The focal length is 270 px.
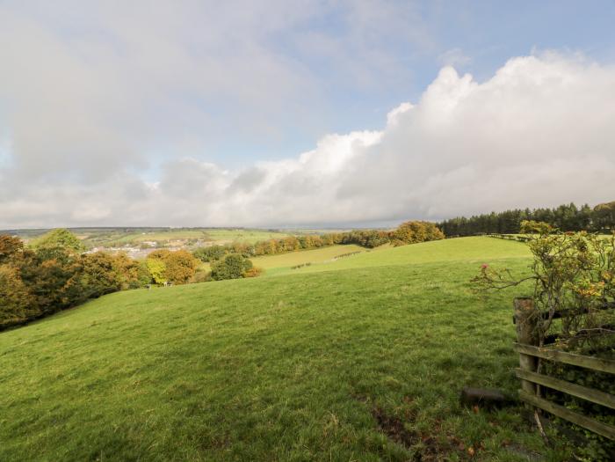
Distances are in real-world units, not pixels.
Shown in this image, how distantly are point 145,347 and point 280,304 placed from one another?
25.0ft

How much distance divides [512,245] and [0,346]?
76.4m

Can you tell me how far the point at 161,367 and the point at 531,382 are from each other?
11713mm

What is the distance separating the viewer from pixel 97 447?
6.28 metres

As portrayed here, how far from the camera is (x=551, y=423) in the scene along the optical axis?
504cm

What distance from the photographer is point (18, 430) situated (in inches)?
302

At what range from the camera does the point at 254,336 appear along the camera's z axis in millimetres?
12500

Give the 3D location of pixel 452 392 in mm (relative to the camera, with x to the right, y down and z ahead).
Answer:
(3583, 3961, 6551)

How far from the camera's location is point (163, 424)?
22.2 ft

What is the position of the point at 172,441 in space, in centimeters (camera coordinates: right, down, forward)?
(-312, 485, 614)

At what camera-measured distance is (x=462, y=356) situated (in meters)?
8.17

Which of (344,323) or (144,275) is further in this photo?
(144,275)

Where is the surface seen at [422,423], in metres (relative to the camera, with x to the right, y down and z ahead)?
(2.44, 4.09, 5.65)

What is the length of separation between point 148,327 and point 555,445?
18571 millimetres

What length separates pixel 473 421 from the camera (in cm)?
550

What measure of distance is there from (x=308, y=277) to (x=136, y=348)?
16.6 m

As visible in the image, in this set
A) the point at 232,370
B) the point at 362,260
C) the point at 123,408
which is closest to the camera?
the point at 123,408

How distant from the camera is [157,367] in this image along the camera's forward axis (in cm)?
1051

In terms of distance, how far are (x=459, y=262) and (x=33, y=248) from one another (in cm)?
8409

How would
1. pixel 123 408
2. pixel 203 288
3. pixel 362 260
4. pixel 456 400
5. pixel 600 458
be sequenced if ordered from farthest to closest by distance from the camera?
1. pixel 362 260
2. pixel 203 288
3. pixel 123 408
4. pixel 456 400
5. pixel 600 458

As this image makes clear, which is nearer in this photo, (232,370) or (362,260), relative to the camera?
(232,370)

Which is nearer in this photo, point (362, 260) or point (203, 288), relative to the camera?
point (203, 288)

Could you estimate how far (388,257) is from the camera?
57406mm
